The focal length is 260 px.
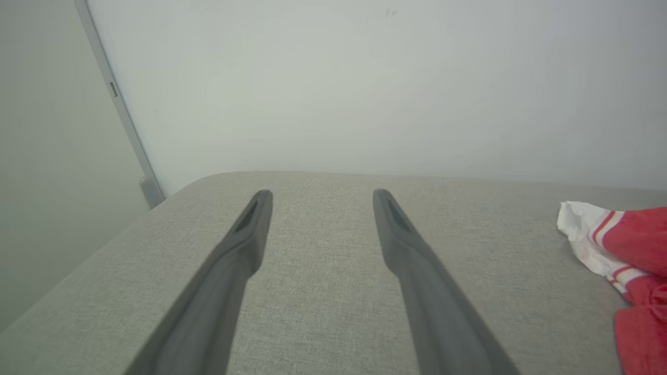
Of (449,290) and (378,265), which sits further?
(378,265)

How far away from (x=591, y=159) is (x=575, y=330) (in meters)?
0.541

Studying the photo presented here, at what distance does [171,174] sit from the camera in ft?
2.647

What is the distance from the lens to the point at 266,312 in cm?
22.0

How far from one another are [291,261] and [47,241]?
654 millimetres

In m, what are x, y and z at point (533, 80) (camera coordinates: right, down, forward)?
(0.401, -0.198, 0.481)

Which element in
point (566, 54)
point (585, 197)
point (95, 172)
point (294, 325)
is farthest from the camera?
point (95, 172)

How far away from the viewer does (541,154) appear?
21.47 inches

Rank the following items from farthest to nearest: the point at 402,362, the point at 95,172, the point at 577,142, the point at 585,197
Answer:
1. the point at 95,172
2. the point at 577,142
3. the point at 585,197
4. the point at 402,362

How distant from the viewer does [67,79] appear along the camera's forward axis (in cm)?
55.3

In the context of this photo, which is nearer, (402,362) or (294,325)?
(402,362)

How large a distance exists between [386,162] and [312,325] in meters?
0.478

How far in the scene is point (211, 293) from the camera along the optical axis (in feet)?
0.205

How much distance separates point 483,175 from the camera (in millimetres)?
591

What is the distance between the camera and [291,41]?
21.26 inches

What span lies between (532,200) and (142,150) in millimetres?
965

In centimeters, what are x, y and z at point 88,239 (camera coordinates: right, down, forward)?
(-62.3, 15.2, 63.1)

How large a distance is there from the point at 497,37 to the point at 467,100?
0.404ft

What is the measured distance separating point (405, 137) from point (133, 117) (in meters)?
0.764

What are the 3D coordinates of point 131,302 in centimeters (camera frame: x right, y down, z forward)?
(-19.7, 12.1, 24.3)

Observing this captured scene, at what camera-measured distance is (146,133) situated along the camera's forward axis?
74.1 cm

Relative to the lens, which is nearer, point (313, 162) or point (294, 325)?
point (294, 325)

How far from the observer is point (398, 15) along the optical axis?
47.8cm
